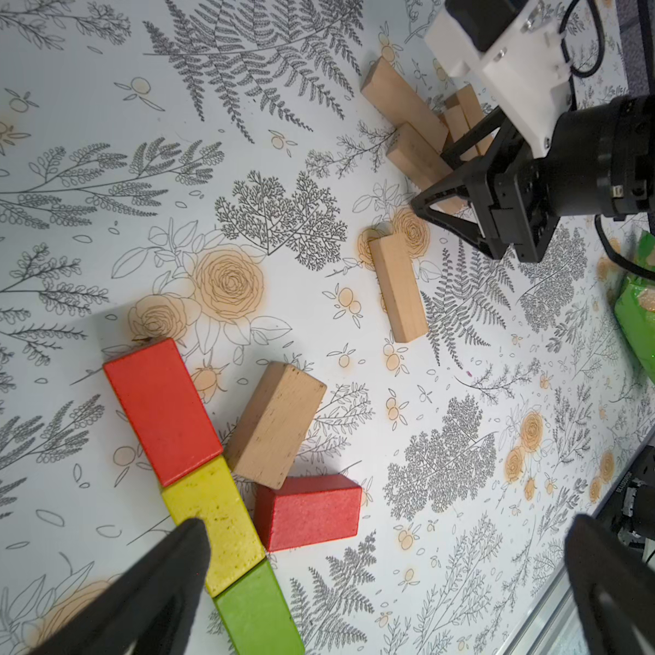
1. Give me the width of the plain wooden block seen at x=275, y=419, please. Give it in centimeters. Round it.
About 4cm
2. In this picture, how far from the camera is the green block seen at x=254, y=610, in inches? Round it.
About 8in
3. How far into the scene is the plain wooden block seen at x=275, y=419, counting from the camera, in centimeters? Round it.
About 20cm
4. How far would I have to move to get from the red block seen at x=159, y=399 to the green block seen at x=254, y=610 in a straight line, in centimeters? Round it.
About 11cm
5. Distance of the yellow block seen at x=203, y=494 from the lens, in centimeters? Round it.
About 18cm
